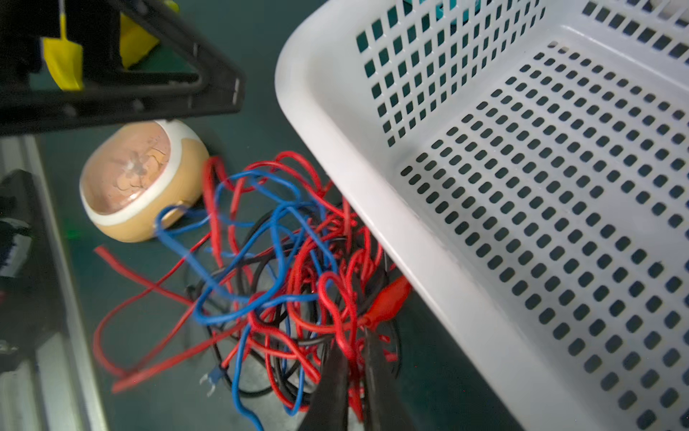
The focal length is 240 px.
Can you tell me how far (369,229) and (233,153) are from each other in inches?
8.09

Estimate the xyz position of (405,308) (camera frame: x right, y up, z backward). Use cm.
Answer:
(3.3, -6.4, -16.5)

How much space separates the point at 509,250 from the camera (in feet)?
0.531

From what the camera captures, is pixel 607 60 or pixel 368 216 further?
pixel 607 60

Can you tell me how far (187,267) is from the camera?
0.672ft

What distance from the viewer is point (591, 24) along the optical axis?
18.9 centimetres

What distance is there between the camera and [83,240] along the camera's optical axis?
23.5 centimetres

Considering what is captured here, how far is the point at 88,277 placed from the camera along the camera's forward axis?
22.0cm

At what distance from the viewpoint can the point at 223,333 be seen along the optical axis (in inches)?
6.88

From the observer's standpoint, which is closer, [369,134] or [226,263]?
[369,134]

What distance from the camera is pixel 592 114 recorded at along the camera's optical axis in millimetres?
181

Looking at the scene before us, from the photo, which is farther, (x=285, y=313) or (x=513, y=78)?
(x=513, y=78)

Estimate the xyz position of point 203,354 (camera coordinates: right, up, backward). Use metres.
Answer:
(-0.113, -0.102, -0.179)

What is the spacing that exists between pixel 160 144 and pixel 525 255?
0.992 feet

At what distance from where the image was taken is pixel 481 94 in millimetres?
197

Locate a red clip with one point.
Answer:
[388,298]

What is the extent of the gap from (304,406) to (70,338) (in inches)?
8.53

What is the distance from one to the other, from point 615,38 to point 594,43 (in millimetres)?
12
